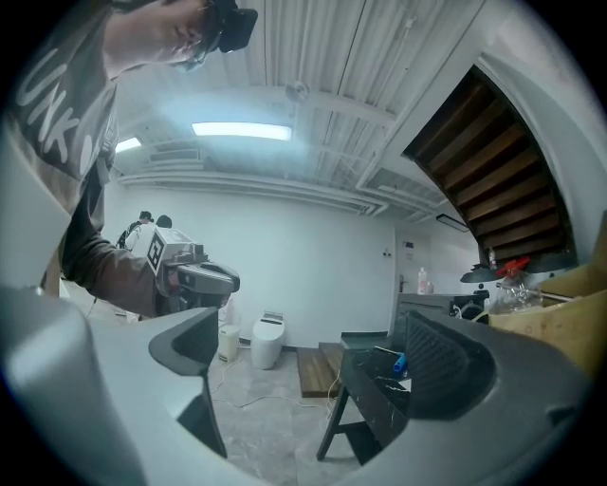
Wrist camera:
**Is distance camera to the spot at (211, 149) smaller than 1 m?**
no

**What is the distance between the camera and the spot at (275, 215)?**
~2.41 m

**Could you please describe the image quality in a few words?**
Slightly soft, with strong fisheye distortion.

**the depth at the spot at (398, 361)?**
~0.41 m

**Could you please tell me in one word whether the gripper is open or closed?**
Open

**Depth difference? the spot at (416, 227) vs. the spot at (296, 169).**
~0.49 m

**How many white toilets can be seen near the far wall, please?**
There is one white toilet.

